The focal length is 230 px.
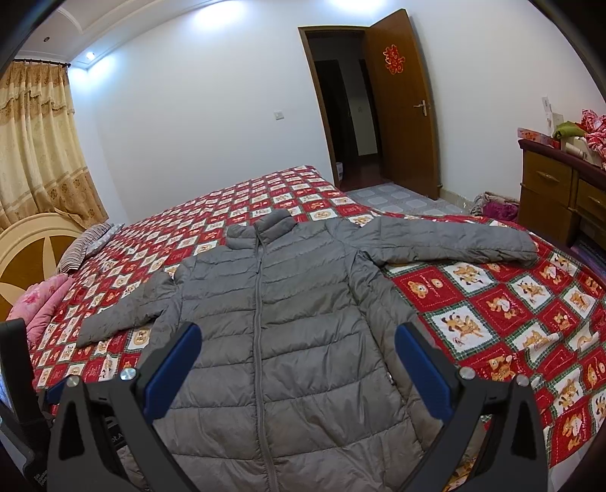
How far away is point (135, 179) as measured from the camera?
6.479ft

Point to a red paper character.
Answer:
(394, 59)

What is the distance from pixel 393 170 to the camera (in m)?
2.523

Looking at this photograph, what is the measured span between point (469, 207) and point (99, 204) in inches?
130.33

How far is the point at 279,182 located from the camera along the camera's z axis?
1174mm

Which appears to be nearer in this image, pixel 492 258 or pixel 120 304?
pixel 492 258

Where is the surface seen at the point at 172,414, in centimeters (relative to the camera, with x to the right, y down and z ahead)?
(-17.5, 22.0, 23.8)

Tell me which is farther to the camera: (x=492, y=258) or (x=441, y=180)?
(x=441, y=180)

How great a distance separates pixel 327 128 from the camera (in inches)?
85.01

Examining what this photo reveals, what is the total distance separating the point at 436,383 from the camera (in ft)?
0.229

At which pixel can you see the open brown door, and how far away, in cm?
(405, 125), 192.3 cm

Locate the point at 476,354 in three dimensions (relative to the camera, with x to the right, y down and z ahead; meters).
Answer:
(0.233, 0.124, 0.216)

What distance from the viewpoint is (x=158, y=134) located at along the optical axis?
6.004 ft

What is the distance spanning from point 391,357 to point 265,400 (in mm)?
158

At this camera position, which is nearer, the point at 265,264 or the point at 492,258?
the point at 492,258

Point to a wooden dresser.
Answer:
(561, 189)

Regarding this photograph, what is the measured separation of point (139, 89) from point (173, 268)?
2.352 meters

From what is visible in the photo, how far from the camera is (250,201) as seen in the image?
0.998m

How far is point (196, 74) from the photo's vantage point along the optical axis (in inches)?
63.46

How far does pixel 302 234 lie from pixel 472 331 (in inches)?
16.82
